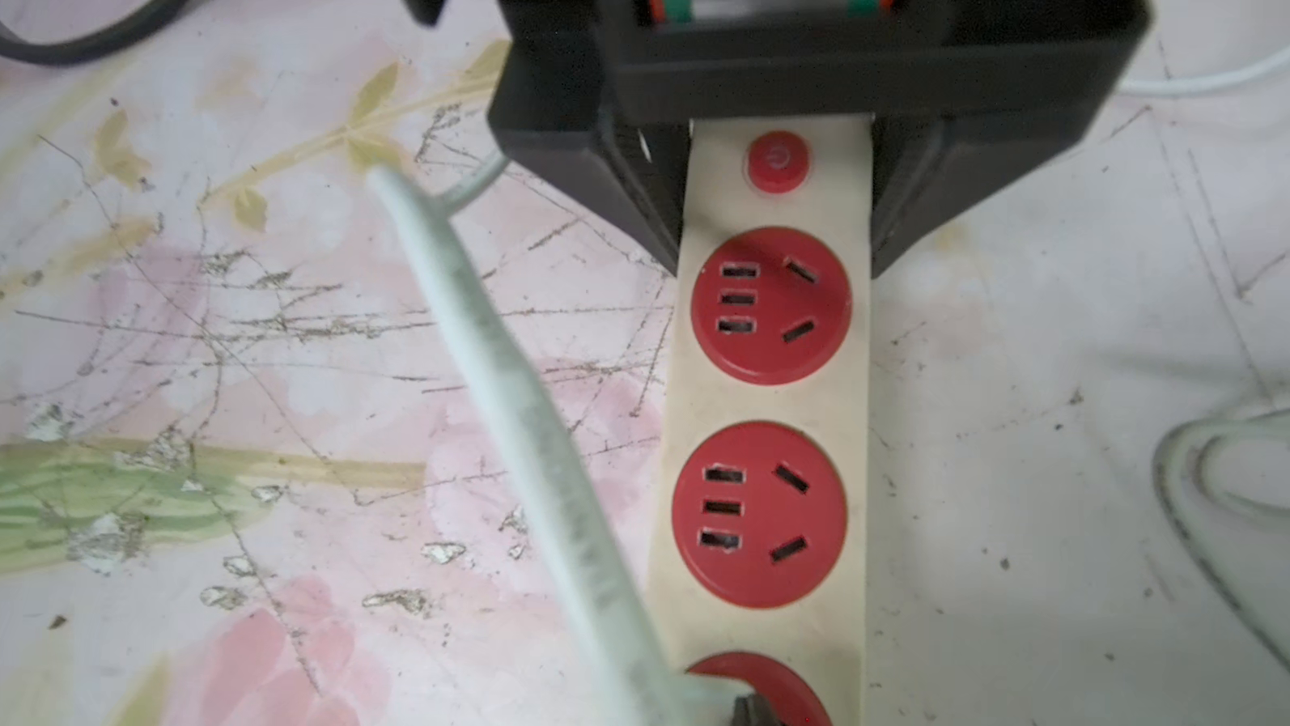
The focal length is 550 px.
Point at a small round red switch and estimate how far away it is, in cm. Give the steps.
Position in the image: (777, 161)
Opposite edges: (746, 162), (810, 162)
Span in the image = 810 − 746 = 64 px
Physical span ≈ 1.6 cm
Distance = focal length × physical span / span in the image = 550 × 1.6 / 64 = 13.8 cm
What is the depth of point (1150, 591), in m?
0.13
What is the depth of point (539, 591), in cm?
15.1
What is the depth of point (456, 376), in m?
0.17
